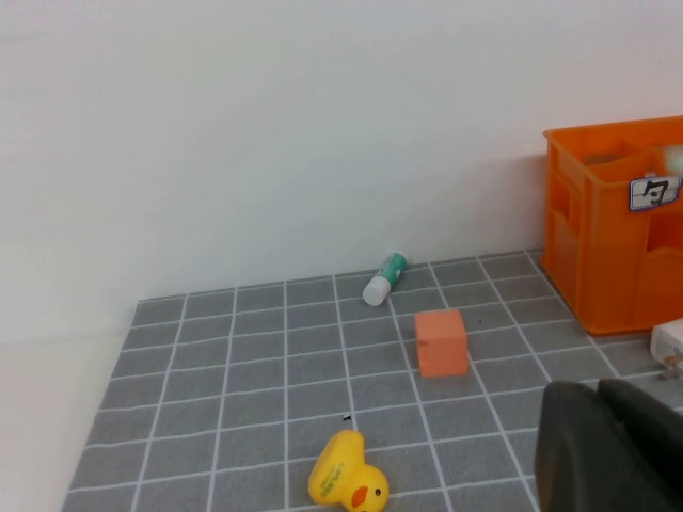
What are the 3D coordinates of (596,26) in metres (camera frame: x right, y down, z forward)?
(0.223, -0.206, 0.561)

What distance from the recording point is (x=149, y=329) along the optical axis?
2.016ft

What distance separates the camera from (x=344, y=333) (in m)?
0.570

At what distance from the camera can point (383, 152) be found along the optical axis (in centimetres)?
60.6

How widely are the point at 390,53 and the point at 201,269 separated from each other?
0.280 metres

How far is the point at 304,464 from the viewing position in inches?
17.10

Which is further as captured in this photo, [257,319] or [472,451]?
[257,319]

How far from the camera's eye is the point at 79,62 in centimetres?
54.8

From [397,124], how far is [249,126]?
13.6cm

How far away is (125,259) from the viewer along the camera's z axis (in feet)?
2.114

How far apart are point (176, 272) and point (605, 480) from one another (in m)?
0.610

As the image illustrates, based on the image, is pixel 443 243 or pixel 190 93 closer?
pixel 190 93

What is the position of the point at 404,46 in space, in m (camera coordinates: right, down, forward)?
(0.058, -0.189, 0.559)

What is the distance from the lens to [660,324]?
517 mm

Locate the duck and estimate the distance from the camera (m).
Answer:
(348, 476), 0.376 m

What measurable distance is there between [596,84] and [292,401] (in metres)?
0.390

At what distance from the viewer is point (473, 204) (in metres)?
0.641

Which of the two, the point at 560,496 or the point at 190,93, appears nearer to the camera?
the point at 560,496
